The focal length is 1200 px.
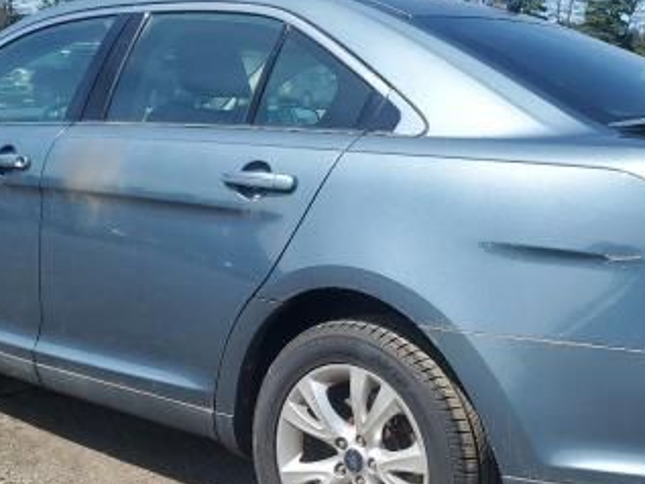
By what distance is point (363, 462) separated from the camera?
10.4 ft

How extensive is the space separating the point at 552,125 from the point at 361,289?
0.63 m

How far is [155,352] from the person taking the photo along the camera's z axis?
3668mm

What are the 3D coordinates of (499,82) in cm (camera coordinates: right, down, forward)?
(46, -41, 314)

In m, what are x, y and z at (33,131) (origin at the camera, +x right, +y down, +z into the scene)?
(-0.97, -0.37, 4.15)

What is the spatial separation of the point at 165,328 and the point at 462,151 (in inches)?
44.7

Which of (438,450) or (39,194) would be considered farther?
(39,194)

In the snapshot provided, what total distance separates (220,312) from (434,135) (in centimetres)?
82

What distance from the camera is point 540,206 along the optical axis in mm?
2788

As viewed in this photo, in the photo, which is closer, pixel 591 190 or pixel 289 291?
pixel 591 190

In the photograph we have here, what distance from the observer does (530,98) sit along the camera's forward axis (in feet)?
10.1

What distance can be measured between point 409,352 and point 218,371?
70 cm

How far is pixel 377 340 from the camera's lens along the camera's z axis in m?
3.08

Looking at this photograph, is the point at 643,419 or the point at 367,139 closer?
the point at 643,419

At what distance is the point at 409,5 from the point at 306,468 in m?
1.42

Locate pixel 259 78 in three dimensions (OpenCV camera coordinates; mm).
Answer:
(-185, -483, 3635)

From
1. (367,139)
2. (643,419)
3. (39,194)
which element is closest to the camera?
(643,419)

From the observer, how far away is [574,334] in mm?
2727

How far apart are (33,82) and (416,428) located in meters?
2.11

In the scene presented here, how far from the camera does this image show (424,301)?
9.71 ft

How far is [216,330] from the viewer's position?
346 cm

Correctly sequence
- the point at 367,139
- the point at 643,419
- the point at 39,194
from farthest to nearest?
the point at 39,194, the point at 367,139, the point at 643,419

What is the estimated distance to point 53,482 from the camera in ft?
13.1
